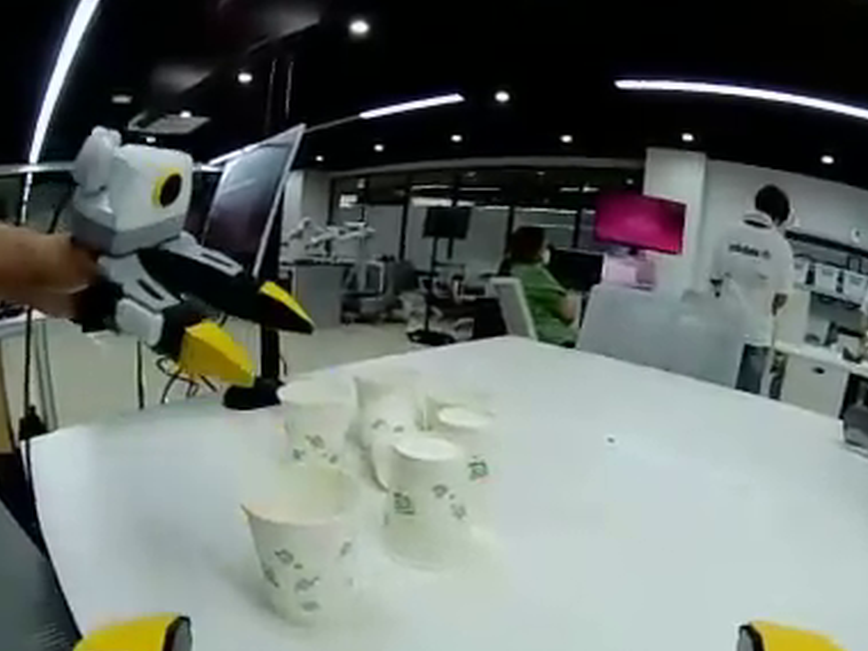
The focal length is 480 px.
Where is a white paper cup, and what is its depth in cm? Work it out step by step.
Pixel: (317, 411)
Edges: (285, 424), (349, 424)
Apparent size = 349 - 285 = 64 px
True size ≈ 6.0 cm
Depth = focal length * true size / apparent size = 480 * 6.0 / 64 = 45.0 cm
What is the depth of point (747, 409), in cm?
88.7
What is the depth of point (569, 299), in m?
2.373
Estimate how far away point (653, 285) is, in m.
3.129
